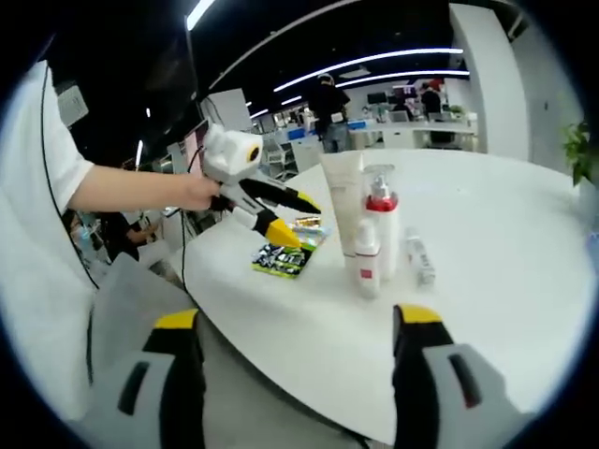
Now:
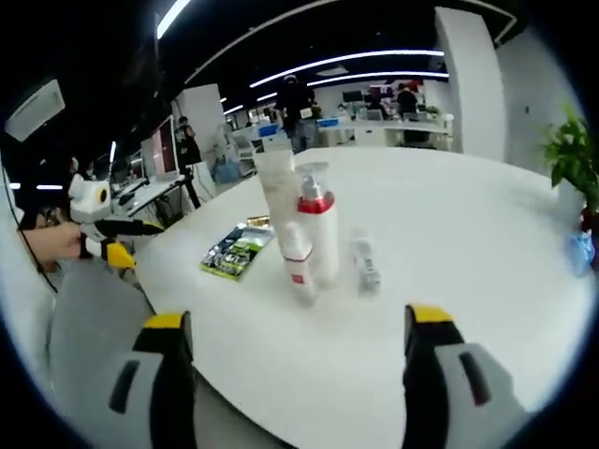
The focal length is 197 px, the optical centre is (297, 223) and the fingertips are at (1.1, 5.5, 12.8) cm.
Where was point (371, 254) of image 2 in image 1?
[425, 251]
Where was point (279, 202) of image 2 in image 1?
[346, 201]
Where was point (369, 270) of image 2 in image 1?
[424, 265]
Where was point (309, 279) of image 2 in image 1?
[377, 273]
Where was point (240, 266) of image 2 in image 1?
[295, 265]
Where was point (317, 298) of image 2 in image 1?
[380, 293]
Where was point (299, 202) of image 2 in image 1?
[368, 201]
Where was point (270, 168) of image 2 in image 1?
[338, 169]
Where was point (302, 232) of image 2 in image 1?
[374, 229]
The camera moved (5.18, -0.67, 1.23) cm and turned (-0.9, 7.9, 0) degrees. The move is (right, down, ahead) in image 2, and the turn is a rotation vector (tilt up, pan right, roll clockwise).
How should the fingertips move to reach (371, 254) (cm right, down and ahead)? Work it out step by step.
Same point in image 1: (425, 251)
Lens distortion: too large to triangulate
Estimated depth ~ 26.5 cm
Right of the camera ~ 10.6 cm
Down from the camera ~ 4.5 cm
Offset = (right, down, depth) - fingertips = (10.6, 4.5, 26.5) - (1.1, 5.5, 12.8) = (9.5, -1.0, 13.7) cm
Is that point where the fingertips would close? no
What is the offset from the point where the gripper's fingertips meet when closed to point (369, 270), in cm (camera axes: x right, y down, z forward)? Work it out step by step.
Same point in image 1: (424, 265)
Lens distortion: too large to triangulate
Estimated depth ~ 24.1 cm
Right of the camera ~ 9.4 cm
Down from the camera ~ 6.2 cm
Offset = (right, down, depth) - fingertips = (9.4, 6.2, 24.1) - (1.1, 5.5, 12.8) = (8.3, 0.7, 11.3) cm
Is that point where the fingertips would close? no
